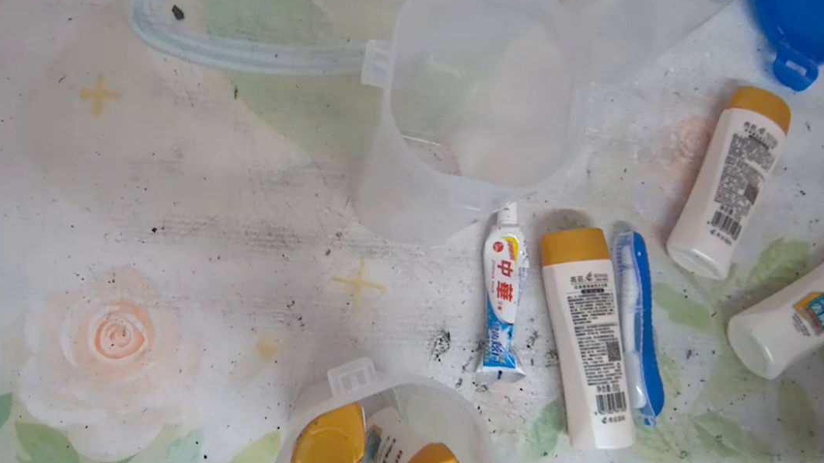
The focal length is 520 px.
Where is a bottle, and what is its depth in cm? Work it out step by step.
Pixel: (752, 128)
Opposite edges: (692, 272), (769, 91)
Apparent size = sqrt((769 - 692)**2 + (272 - 91)**2) = 197 px
Physical size ~ 12.2 cm
Depth = focal length * physical size / apparent size = 520 * 12.2 / 197 = 32.2 cm
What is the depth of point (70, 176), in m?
0.300
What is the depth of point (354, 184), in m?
0.317
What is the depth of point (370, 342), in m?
0.307
